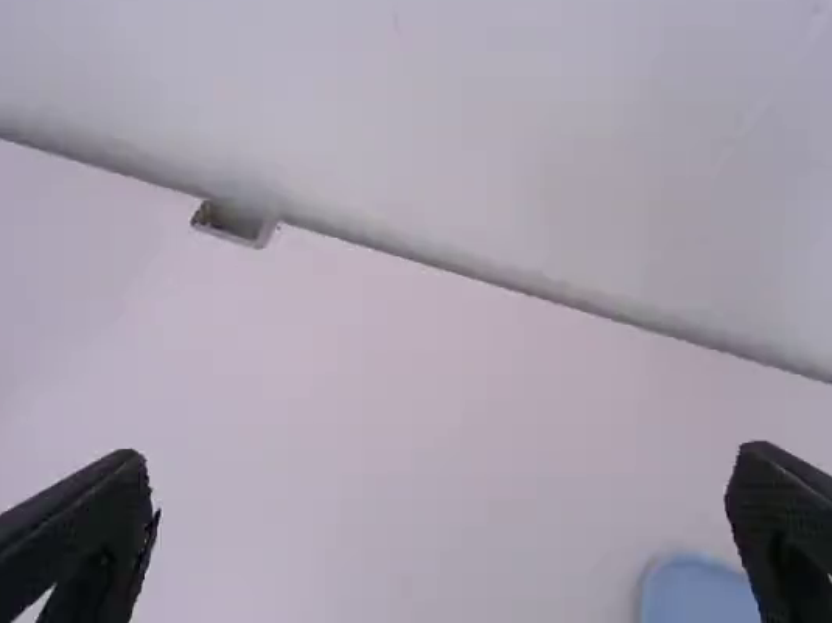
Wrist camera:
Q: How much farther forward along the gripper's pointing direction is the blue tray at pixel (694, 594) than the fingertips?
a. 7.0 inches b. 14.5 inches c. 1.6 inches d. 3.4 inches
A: a.
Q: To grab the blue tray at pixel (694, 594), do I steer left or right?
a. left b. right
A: b.
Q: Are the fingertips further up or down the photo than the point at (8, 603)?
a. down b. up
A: b.
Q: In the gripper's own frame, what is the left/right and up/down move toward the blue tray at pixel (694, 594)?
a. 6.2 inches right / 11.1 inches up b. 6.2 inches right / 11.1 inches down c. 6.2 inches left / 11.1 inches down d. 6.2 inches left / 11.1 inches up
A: b.
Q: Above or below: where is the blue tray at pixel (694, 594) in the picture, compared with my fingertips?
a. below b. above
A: a.
